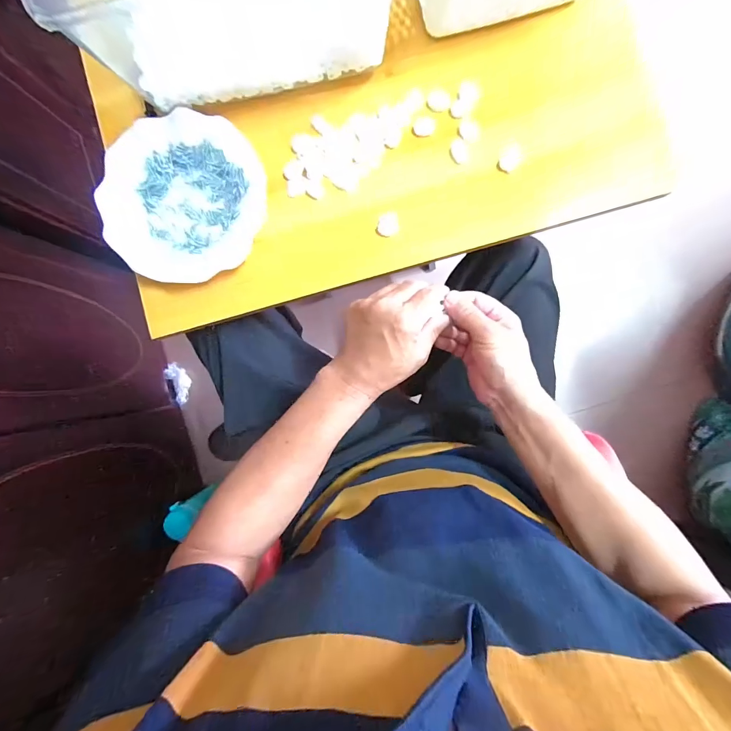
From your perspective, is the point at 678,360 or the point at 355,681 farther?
the point at 678,360

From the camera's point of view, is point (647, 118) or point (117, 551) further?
point (117, 551)

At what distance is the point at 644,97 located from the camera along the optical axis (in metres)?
0.344

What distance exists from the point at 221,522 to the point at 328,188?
1.198ft

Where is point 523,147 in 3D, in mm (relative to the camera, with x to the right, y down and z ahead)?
(169, -234, 383)

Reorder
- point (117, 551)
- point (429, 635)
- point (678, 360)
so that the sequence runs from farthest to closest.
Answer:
point (678, 360) > point (117, 551) > point (429, 635)

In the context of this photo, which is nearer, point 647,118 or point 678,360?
point 647,118

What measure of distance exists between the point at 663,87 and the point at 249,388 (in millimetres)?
1401

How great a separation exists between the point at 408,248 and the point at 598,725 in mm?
383

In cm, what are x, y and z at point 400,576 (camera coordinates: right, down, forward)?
(2.7, 15.9, 27.0)

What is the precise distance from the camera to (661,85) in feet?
3.338

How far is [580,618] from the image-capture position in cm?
21.7

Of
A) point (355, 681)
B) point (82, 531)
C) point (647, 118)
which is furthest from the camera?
point (82, 531)

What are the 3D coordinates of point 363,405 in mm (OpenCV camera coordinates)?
(-2, 39, 350)

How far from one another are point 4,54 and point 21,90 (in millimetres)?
50

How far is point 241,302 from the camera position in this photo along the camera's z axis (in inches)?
15.78

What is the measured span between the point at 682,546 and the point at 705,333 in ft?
2.679

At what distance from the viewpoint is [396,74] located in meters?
0.396

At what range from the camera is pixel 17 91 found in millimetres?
626

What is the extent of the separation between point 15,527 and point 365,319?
57.6cm

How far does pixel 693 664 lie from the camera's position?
19.2 centimetres

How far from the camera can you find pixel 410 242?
40.0cm

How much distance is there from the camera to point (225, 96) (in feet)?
1.280
